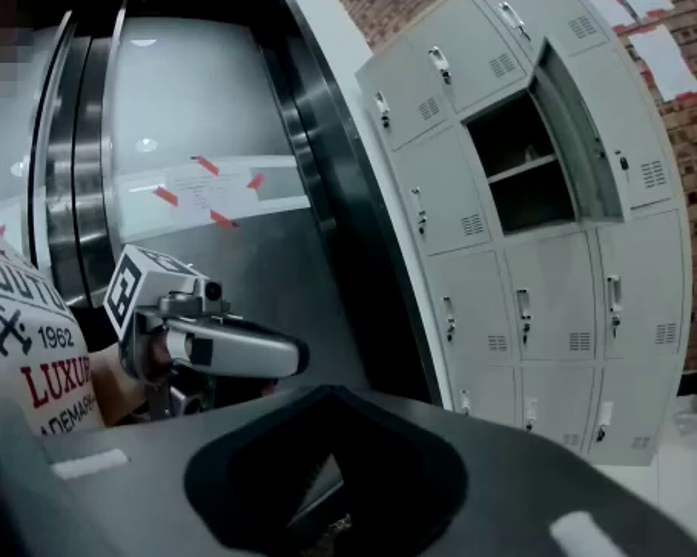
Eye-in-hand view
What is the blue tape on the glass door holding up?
The tape is red; it's holding a paper sheet.
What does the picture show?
A person in a white printed shirt holds a gripper device by a glass door, next to a bank of pale grey lockers with one open.
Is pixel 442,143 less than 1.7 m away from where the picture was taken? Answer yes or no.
yes
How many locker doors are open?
One
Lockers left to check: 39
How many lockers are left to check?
There are 39 lockers left to check.
